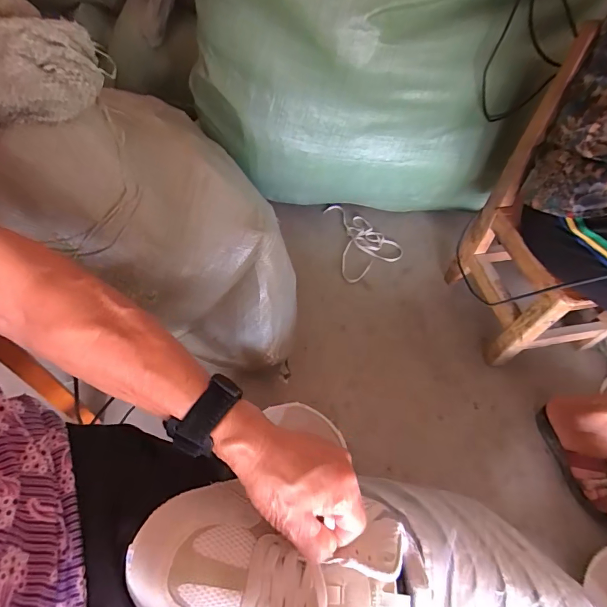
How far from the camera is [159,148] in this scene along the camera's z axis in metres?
0.53

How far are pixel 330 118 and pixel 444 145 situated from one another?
27.2cm

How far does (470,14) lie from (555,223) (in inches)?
15.99

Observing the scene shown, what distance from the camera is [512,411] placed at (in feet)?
2.58

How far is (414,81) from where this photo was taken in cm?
75.7

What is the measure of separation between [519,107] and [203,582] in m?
0.97

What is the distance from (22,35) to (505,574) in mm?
716

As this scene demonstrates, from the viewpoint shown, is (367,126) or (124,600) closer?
(124,600)

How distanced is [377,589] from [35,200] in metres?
0.47

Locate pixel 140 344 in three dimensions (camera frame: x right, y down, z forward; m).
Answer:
(-0.109, 0.027, 0.256)

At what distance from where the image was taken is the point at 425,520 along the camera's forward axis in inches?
18.49

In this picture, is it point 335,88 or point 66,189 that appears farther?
point 335,88

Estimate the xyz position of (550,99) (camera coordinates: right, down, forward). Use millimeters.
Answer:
(408, -338, 630)

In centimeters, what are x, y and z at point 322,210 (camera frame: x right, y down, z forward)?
(5.6, -27.5, 112.7)

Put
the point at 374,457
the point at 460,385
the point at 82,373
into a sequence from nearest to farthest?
the point at 82,373 → the point at 374,457 → the point at 460,385

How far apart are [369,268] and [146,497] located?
80.9 centimetres

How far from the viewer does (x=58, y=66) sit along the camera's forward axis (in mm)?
351

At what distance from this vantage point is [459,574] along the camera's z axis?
425 millimetres

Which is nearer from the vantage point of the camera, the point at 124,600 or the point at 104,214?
the point at 124,600

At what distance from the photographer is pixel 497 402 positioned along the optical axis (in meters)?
0.79

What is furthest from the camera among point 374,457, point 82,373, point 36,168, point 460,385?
point 460,385

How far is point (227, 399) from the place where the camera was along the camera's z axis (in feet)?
0.86

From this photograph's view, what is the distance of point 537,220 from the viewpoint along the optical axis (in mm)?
664
